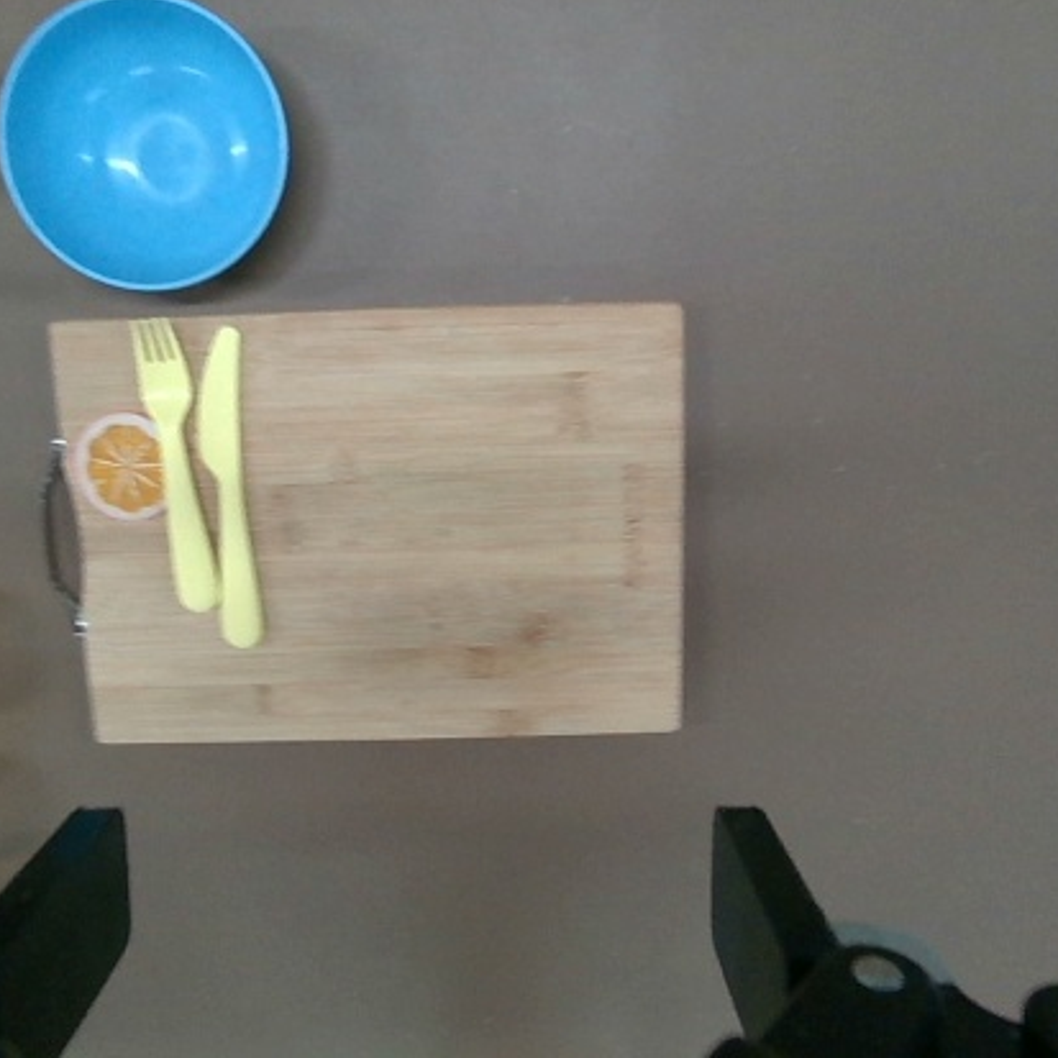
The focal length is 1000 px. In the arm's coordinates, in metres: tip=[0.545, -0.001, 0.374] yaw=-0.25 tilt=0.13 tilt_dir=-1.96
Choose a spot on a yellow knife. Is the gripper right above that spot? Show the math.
Yellow knife: pixel (224, 372)
Spot straight below the gripper: (477, 421)
Error right in the image ~ -0.130 m
Error up in the image ~ 0.029 m
Image right, in the arm's axes = (cos(yaw), sin(yaw)) = (cos(-0.25), sin(-0.25)) = (0.969, -0.247)
Image up, in the arm's axes = (-sin(yaw), cos(yaw)) = (0.247, 0.969)
Move = error right * image right + error up * image up = -0.130 * (0.969, -0.247) + 0.029 * (0.247, 0.969) = (-0.119, 0.060) m
Goal = tip + move = (0.545, -0.001) + (-0.119, 0.060) = (0.426, 0.059) m
Length of the move = sqrt((-0.119)**2 + 0.060**2) = 0.133 m
Lined up (within 0.02 m)? 0.133 >= 0.02, so no
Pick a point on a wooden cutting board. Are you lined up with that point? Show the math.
Wooden cutting board: pixel (462, 467)
Spot straight below the gripper: (477, 421)
Error right in the image ~ -0.008 m
Error up in the image ~ -0.025 m
Image right, in the arm's axes = (cos(yaw), sin(yaw)) = (cos(-0.25), sin(-0.25)) = (0.969, -0.247)
Image up, in the arm's axes = (-sin(yaw), cos(yaw)) = (0.247, 0.969)
Move = error right * image right + error up * image up = -0.008 * (0.969, -0.247) + (-0.025) * (0.247, 0.969) = (-0.014, -0.022) m
Goal = tip + move = (0.545, -0.001) + (-0.014, -0.022) = (0.531, -0.023) m
Length of the move = sqrt((-0.014)**2 + (-0.022)**2) = 0.026 m
Lined up (within 0.02 m)? 0.026 >= 0.02, so no
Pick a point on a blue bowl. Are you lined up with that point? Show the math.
Blue bowl: pixel (144, 129)
Spot straight below the gripper: (477, 421)
Error right in the image ~ -0.162 m
Error up in the image ~ 0.151 m
Image right, in the arm's axes = (cos(yaw), sin(yaw)) = (cos(-0.25), sin(-0.25)) = (0.969, -0.247)
Image up, in the arm's axes = (-sin(yaw), cos(yaw)) = (0.247, 0.969)
Move = error right * image right + error up * image up = -0.162 * (0.969, -0.247) + 0.151 * (0.247, 0.969) = (-0.120, 0.186) m
Goal = tip + move = (0.545, -0.001) + (-0.120, 0.186) = (0.425, 0.185) m
Length of the move = sqrt((-0.120)**2 + 0.186**2) = 0.221 m
Lined up (within 0.02 m)? 0.221 >= 0.02, so no
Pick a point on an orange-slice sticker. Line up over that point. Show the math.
Orange-slice sticker: pixel (113, 457)
Spot straight below the gripper: (477, 421)
Error right in the image ~ -0.192 m
Error up in the image ~ -0.015 m
Image right, in the arm's axes = (cos(yaw), sin(yaw)) = (cos(-0.25), sin(-0.25)) = (0.969, -0.247)
Image up, in the arm's axes = (-sin(yaw), cos(yaw)) = (0.247, 0.969)
Move = error right * image right + error up * image up = -0.192 * (0.969, -0.247) + (-0.015) * (0.247, 0.969) = (-0.190, 0.033) m
Goal = tip + move = (0.545, -0.001) + (-0.190, 0.033) = (0.355, 0.032) m
Length of the move = sqrt((-0.190)**2 + 0.033**2) = 0.193 m
Lined up before the move (within 0.02 m)? 0.193 >= 0.02, so no
